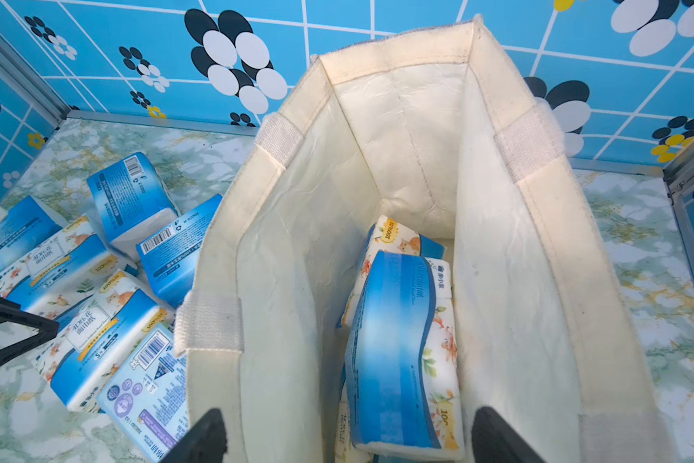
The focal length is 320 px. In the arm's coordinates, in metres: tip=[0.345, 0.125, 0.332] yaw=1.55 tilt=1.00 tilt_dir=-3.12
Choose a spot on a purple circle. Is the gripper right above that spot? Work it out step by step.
Purple circle: at (126, 401)
Spot straight below the gripper: (354, 440)
Offset right in the image ≈ -0.251 m
Offset up in the image ≈ 0.033 m
Image right, in the arm's axes = (cos(yaw), sin(yaw)) = (cos(1.55), sin(1.55)) = (0.021, 1.000)
Image up, in the arm's axes = (-sin(yaw), cos(yaw)) = (-1.000, 0.021)
Move = offset right × image right + offset up × image up = -0.251 × (0.021, 1.000) + 0.033 × (-1.000, 0.021) = (-0.038, -0.250) m
Goal = tip + move = (0.345, 0.125) + (-0.038, -0.250) = (0.307, -0.125) m
Distance to move = √((-0.038)² + (-0.250)²) = 0.253 m
Lined up (within 0.02 m)? 0.253 ≥ 0.02, so no
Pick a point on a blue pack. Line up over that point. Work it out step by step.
Blue pack: at (167, 251)
Spot straight below the gripper: (354, 440)
Offset right in the image ≈ -0.252 m
Offset up in the image ≈ 0.204 m
Image right, in the arm's axes = (cos(yaw), sin(yaw)) = (cos(1.55), sin(1.55)) = (0.021, 1.000)
Image up, in the arm's axes = (-sin(yaw), cos(yaw)) = (-1.000, 0.021)
Move = offset right × image right + offset up × image up = -0.252 × (0.021, 1.000) + 0.204 × (-1.000, 0.021) = (-0.209, -0.248) m
Goal = tip + move = (0.345, 0.125) + (-0.209, -0.248) = (0.136, -0.123) m
Distance to move = √((-0.209)² + (-0.248)²) = 0.324 m
Lined up before the move (within 0.02 m)? 0.324 ≥ 0.02, so no
